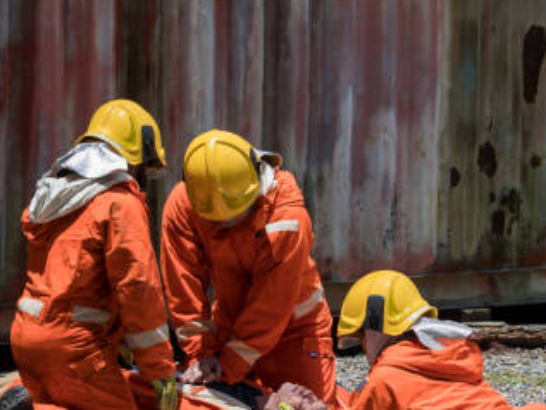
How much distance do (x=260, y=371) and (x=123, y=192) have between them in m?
1.67

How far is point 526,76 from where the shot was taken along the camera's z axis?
1985cm

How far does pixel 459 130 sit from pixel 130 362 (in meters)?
6.49

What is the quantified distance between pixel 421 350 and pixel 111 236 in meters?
1.33

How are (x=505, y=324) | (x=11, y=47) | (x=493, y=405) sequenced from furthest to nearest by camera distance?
(x=505, y=324)
(x=11, y=47)
(x=493, y=405)

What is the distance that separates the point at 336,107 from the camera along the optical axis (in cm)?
1801

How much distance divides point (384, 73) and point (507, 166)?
1.61 m

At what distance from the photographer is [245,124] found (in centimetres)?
1724

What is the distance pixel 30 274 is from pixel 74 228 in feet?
1.52

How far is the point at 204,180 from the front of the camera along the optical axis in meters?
12.5

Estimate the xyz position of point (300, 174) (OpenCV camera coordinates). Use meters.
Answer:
(0.16, -0.18, 17.75)

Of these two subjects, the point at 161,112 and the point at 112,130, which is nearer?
the point at 112,130

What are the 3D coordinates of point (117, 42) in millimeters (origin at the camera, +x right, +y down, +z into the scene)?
(-840, -882, 16260)

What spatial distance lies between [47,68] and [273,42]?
6.91 ft

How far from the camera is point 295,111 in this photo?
57.9 feet

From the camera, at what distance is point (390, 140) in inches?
730

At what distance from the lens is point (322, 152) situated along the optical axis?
706 inches

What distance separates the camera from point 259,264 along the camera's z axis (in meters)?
13.1

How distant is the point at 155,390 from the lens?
39.7ft

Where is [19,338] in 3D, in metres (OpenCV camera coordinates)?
(-1.03, 0.54, 12.18)

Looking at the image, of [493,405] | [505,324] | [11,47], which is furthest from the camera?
[505,324]

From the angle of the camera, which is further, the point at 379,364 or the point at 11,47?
the point at 11,47

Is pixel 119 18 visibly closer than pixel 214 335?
No
